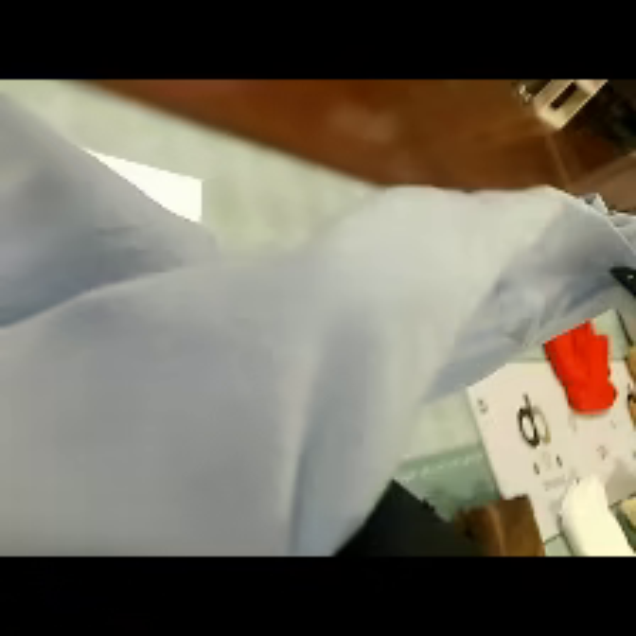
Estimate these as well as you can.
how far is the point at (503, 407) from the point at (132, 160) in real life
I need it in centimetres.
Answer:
The Euclidean distance from the point at (132, 160) to the point at (503, 407) measures 67.7 centimetres.
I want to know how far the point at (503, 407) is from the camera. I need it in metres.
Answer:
The point at (503, 407) sits 1.059 metres from the camera.
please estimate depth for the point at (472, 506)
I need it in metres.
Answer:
Relative to the camera, the point at (472, 506) sits at a depth of 0.887 metres.
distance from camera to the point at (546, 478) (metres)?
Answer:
The distance from the camera to the point at (546, 478) is 1.063 metres.
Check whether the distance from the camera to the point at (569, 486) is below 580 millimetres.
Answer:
no
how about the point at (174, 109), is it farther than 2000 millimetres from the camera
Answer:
no
